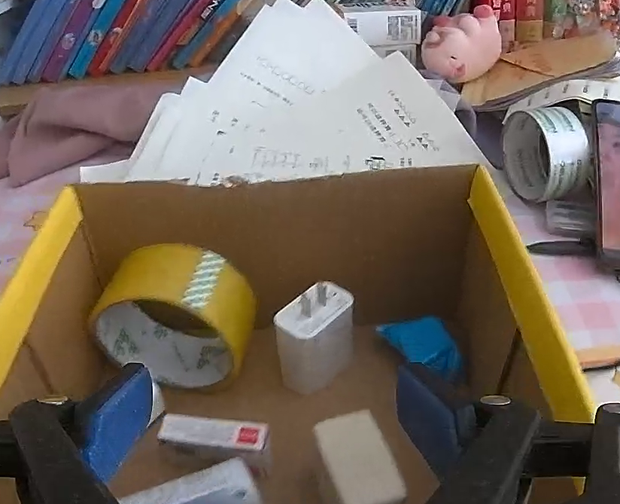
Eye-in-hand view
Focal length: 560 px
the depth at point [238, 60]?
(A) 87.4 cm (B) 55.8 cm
B
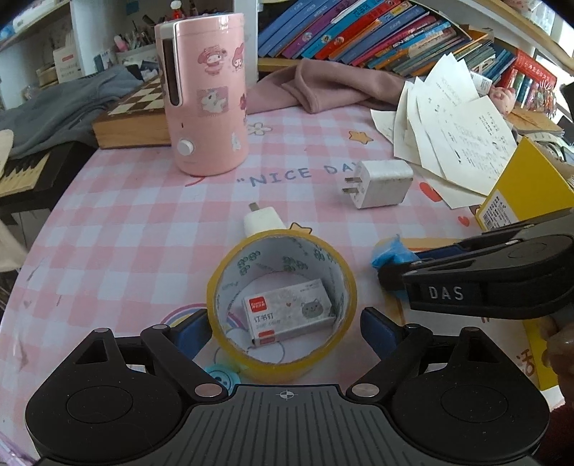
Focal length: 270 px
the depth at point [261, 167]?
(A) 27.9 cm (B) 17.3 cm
A
